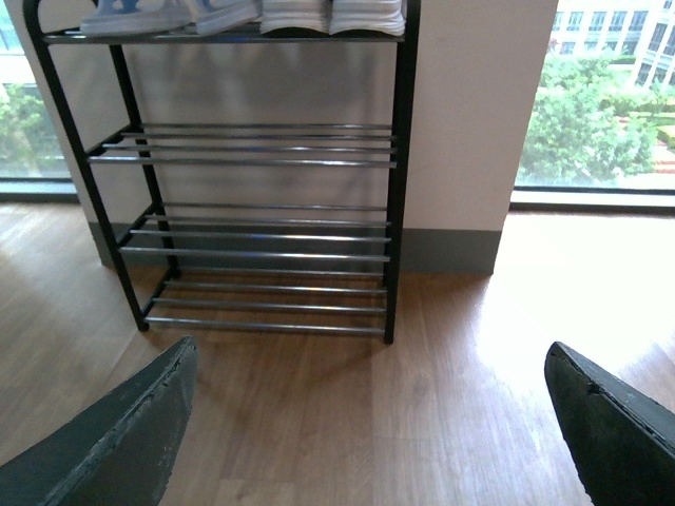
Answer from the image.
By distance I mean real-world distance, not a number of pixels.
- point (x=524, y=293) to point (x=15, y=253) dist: 1.26 meters
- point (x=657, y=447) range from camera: 0.07 meters
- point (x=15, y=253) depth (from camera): 1.08 meters
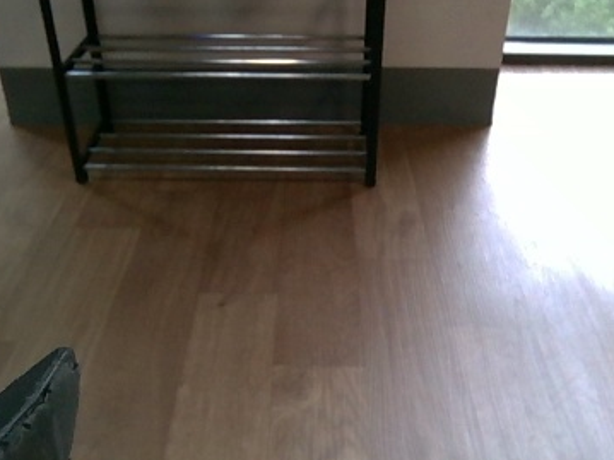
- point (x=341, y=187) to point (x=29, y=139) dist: 0.61 meters
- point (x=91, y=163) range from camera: 1.19 meters
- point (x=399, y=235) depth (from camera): 1.01 meters
